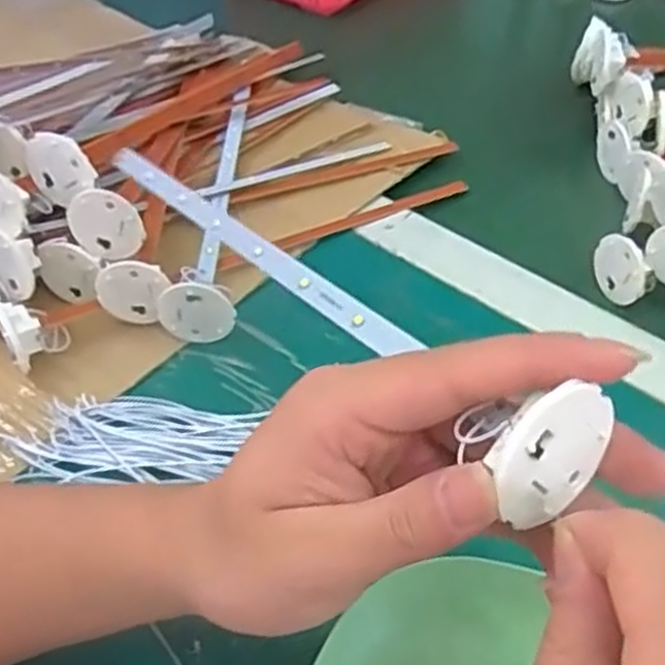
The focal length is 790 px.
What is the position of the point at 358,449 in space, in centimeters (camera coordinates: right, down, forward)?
(0.7, 3.1, 20.4)

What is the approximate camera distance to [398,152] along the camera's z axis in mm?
552

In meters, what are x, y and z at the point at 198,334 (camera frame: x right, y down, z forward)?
(-0.070, 0.004, 0.439)

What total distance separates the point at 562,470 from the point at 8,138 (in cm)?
38.4

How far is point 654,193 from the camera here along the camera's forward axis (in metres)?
0.465

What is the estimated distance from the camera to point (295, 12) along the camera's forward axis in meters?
0.753

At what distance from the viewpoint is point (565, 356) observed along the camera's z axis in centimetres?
17.9

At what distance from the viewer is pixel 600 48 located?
53.2 cm

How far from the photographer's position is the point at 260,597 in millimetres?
205

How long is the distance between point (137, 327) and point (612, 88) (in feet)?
1.100

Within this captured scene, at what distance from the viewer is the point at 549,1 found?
78.7cm

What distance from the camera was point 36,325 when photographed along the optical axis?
42.7 centimetres

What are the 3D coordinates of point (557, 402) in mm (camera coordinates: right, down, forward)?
(51, 16, 174)

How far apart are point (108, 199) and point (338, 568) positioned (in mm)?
302

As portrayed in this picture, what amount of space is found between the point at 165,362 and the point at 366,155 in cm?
21.1

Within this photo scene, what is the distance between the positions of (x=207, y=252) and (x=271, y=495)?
0.910 feet

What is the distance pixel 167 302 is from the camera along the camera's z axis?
42.4 cm
